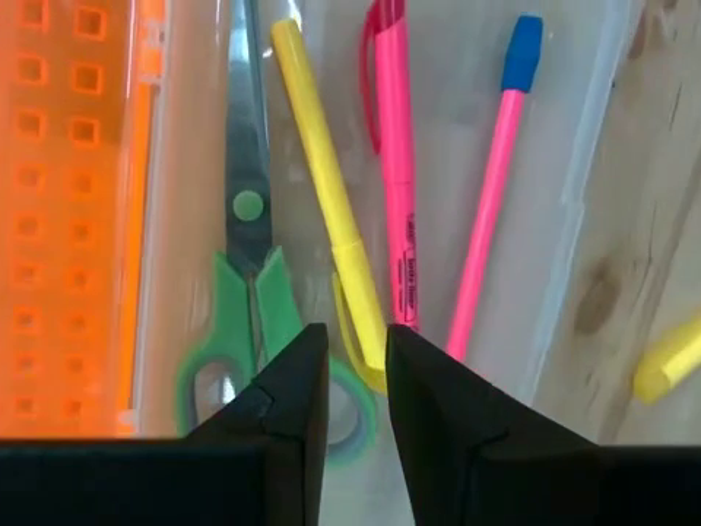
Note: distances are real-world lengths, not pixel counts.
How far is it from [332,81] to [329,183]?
35mm

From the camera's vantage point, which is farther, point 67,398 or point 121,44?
point 67,398

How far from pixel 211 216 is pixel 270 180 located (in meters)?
0.024

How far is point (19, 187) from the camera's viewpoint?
151 millimetres

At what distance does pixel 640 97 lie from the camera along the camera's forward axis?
0.631 feet

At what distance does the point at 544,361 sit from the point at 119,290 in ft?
0.583

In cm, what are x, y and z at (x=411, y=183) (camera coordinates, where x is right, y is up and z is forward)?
(2.1, 2.8, 16.9)

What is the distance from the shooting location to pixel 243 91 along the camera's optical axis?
153 millimetres

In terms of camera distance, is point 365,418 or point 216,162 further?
point 365,418

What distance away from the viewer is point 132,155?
0.510 feet

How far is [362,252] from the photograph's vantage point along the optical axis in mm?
171

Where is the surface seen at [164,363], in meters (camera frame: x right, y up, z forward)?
(-0.064, -0.034, 0.158)

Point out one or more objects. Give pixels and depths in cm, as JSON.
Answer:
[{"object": "pink highlighter", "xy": [390, 162], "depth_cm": 16.5}, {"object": "yellow marker", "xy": [327, 197], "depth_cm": 16.2}, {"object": "blue cap", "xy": [522, 54], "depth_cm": 16.6}]

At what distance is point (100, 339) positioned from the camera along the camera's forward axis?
168mm

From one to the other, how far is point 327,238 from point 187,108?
0.211 feet

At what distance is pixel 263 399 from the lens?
6.8 centimetres

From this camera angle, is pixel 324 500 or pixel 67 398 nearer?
pixel 67 398

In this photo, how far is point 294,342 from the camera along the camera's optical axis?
0.092m
